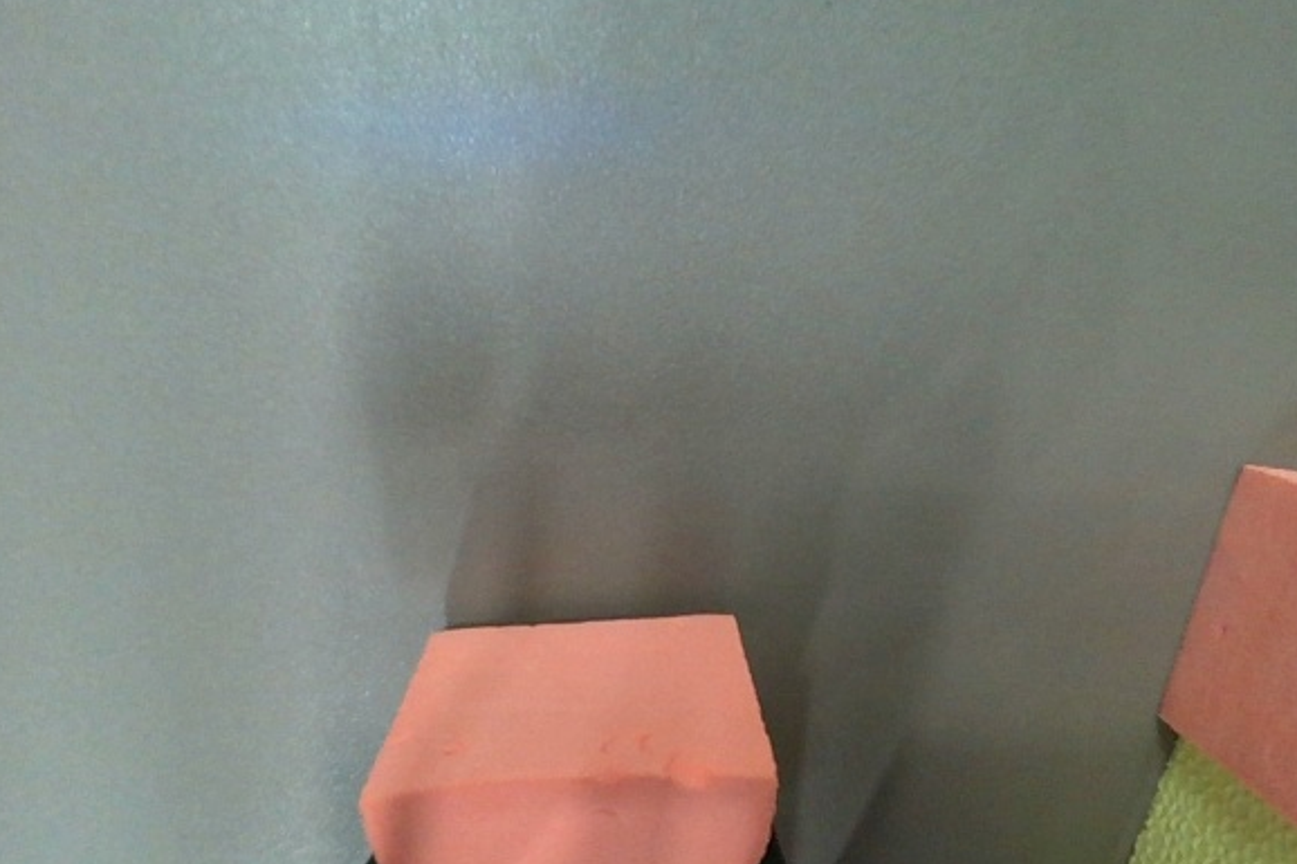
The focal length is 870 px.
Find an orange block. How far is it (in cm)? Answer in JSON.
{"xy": [1259, 685], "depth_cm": 17.7}
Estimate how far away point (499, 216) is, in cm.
15.9
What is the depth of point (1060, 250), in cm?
16.9
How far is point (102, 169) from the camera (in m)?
0.151
